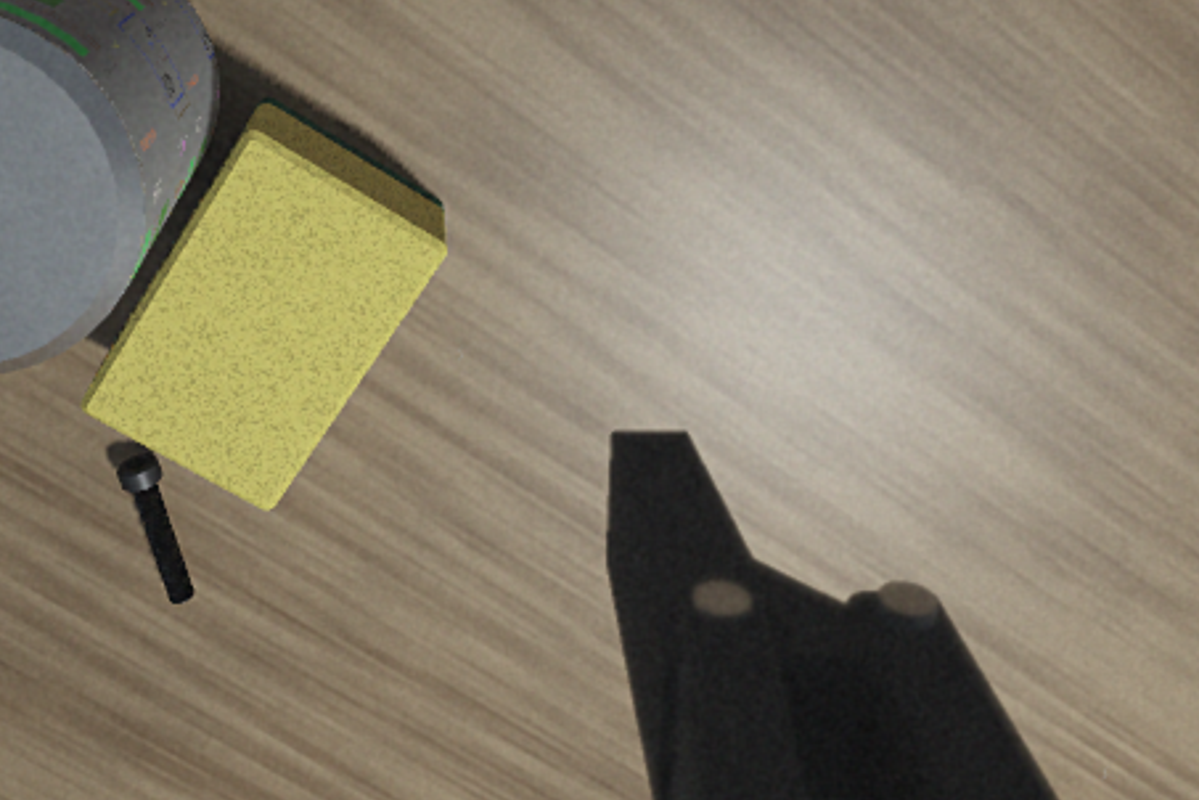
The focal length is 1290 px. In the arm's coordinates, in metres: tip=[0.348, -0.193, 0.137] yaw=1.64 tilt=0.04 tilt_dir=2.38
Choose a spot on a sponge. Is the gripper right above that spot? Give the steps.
Sponge: pixel (268, 305)
Going straight down, the gripper lands at: (352, 85)
Error right in the image ~ -0.021 m
Error up in the image ~ -0.047 m
Image right, in the arm's axes = (cos(yaw), sin(yaw)) = (cos(1.64), sin(1.64)) = (-0.069, 0.998)
Image up, in the arm's axes = (-sin(yaw), cos(yaw)) = (-0.998, -0.069)
Move = error right * image right + error up * image up = -0.021 * (-0.069, 0.998) + (-0.047) * (-0.998, -0.069) = (0.048, -0.018) m
New position = tip + move = (0.348, -0.193) + (0.048, -0.018) = (0.396, -0.211) m
Length of the move = sqrt(0.048**2 + (-0.018)**2) = 0.051 m
Lined up (within 0.02 m)? 0.051 >= 0.02, so no
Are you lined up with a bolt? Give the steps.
Bolt: pixel (157, 523)
Going straight down, the gripper lands at: (352, 85)
Error right in the image ~ -0.061 m
Error up in the image ~ -0.127 m
Image right, in the arm's axes = (cos(yaw), sin(yaw)) = (cos(1.64), sin(1.64)) = (-0.069, 0.998)
Image up, in the arm's axes = (-sin(yaw), cos(yaw)) = (-0.998, -0.069)
Move = error right * image right + error up * image up = -0.061 * (-0.069, 0.998) + (-0.127) * (-0.998, -0.069) = (0.131, -0.052) m
New position = tip + move = (0.348, -0.193) + (0.131, -0.052) = (0.479, -0.245) m
Length of the move = sqrt(0.131**2 + (-0.052)**2) = 0.141 m
Lined up (within 0.02 m)? 0.141 >= 0.02, so no
